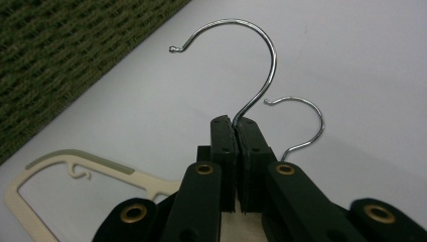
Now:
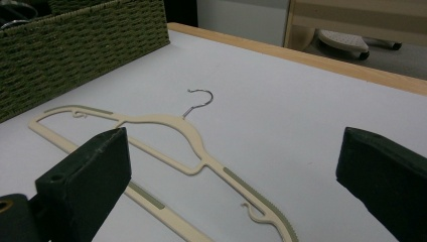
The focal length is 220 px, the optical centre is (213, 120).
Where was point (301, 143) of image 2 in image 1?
out of view
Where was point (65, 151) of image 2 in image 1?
out of view
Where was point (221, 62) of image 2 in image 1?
[309, 20]
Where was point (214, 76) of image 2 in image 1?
[306, 58]
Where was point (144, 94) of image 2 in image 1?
[181, 115]
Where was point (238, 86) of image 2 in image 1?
[369, 83]
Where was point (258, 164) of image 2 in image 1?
out of view
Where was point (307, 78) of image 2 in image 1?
out of view
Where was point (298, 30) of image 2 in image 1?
out of view
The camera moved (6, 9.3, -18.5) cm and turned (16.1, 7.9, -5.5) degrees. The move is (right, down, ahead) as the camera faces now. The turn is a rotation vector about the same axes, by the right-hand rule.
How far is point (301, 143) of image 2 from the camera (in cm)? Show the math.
Match in image 1: out of view, so can't triangulate
Depth by eye: about 27.2 cm
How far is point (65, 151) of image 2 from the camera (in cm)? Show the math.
Match in image 1: out of view, so can't triangulate
Depth by eye: about 28.6 cm
